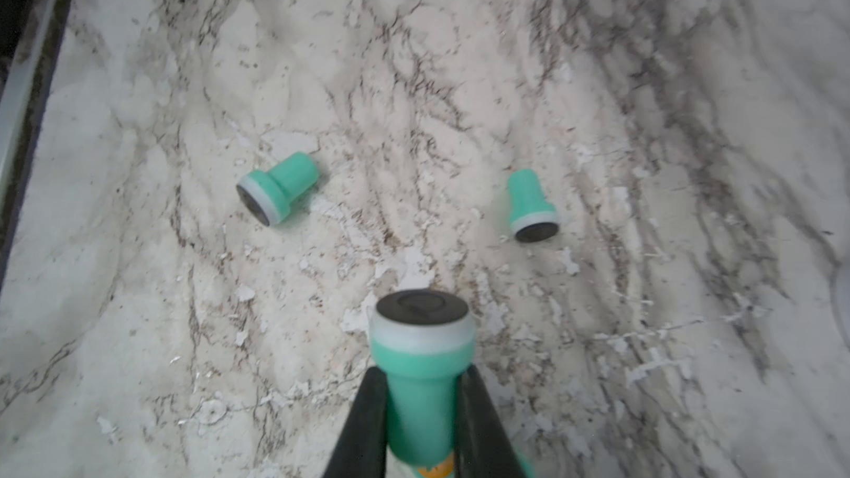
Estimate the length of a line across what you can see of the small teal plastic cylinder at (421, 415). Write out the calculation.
Actual size ≈ 2.5 cm
Edge pixels: (421, 466), (422, 355)
Apparent size = √((422 - 421)² + (466 - 355)²) = 111 px
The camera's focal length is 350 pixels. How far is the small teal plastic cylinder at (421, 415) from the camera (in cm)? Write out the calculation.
Depth = focal length · actual size / apparent size = 350 · 2.5 / 111 = 7.9 cm
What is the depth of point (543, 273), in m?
0.196
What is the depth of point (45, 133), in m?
0.178
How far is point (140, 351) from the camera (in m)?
0.154
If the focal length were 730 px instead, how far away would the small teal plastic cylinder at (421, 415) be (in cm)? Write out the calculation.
Depth = focal length · actual size / apparent size = 730 · 2.5 / 111 = 16.4 cm
